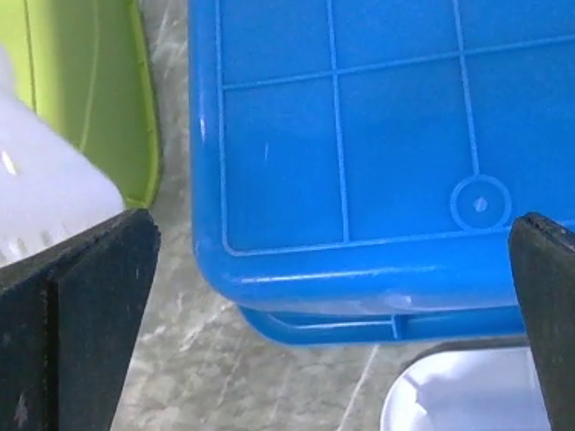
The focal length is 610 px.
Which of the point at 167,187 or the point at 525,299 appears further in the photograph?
the point at 167,187

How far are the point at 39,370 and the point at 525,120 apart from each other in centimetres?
19.5

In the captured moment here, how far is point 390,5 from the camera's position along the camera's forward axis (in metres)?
0.251

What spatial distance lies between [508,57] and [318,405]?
0.236 m

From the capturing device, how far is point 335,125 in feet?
0.834

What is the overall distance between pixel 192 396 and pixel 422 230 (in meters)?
0.223

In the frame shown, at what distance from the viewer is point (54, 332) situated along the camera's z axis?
104mm

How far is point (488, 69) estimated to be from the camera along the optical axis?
0.235 meters

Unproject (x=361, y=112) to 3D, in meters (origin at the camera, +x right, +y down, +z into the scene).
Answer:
(0.031, -0.043, 0.251)

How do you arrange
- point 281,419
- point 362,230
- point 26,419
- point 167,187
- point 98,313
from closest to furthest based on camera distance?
point 26,419 → point 98,313 → point 362,230 → point 281,419 → point 167,187

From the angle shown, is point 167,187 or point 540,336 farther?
point 167,187

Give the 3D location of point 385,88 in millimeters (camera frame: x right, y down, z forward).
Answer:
(41, -54, 249)

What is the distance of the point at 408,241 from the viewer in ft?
0.788

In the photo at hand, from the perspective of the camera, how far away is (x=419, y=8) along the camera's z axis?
247mm

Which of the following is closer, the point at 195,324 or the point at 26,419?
the point at 26,419

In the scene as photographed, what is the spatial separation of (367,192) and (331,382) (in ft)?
0.542

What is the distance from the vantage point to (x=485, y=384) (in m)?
0.339

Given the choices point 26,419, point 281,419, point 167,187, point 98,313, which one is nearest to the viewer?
point 26,419

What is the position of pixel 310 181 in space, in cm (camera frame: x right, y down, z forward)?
(1.0, -1.4, 25.5)

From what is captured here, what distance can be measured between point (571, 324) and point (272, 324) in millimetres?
281

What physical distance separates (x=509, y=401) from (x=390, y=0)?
0.226 m

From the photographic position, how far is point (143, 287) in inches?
5.80

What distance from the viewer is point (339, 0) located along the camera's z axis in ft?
0.849
